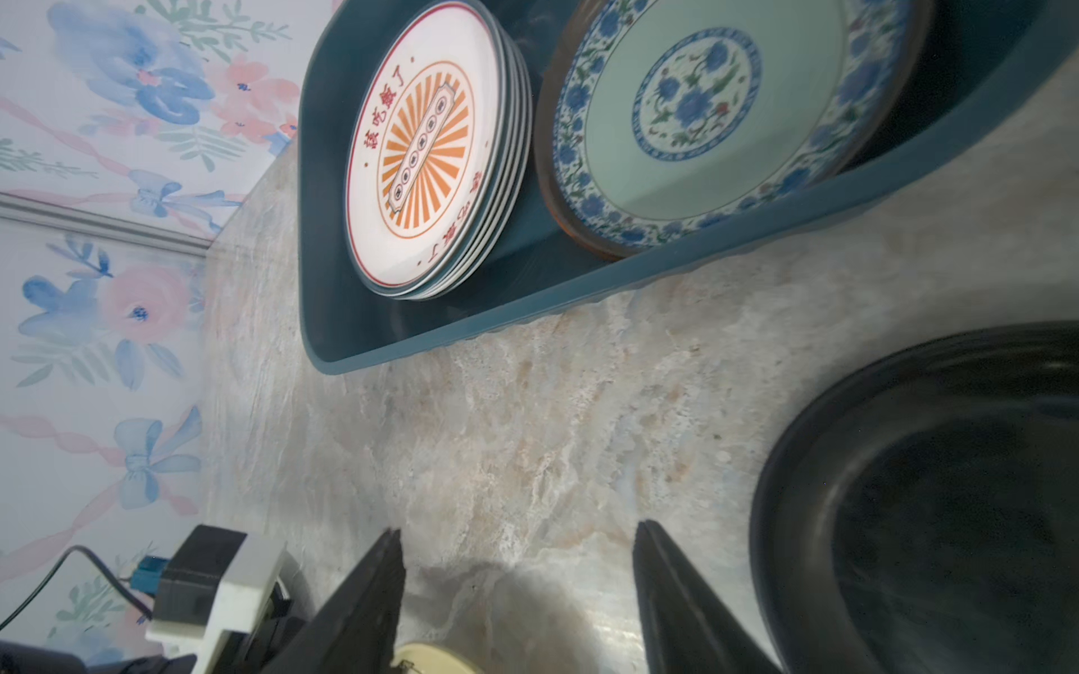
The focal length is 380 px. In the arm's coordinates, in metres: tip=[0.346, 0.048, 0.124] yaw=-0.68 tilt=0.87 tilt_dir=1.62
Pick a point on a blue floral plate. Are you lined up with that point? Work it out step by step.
Blue floral plate: at (706, 104)
Where the gripper would land, going straight down: (663, 478)
Gap right in the picture ~ 0.034 m
Gap up in the picture ~ 0.157 m
Picture right, in the arm's axes = (cos(yaw), sin(yaw)) = (cos(-0.68), sin(-0.68)) = (0.778, -0.629)
Picture up, in the arm's axes = (-sin(yaw), cos(yaw)) = (0.629, 0.778)
Move = gap right * picture right + gap up * picture up = 0.034 * (0.778, -0.629) + 0.157 * (0.629, 0.778) = (0.125, 0.101) m
Target = tip + move = (0.346, 0.048) + (0.125, 0.101) = (0.471, 0.149) m
Distance to move = sqrt(0.125**2 + 0.101**2) = 0.161 m
Lined up (within 0.02 m)? 0.161 >= 0.02, so no
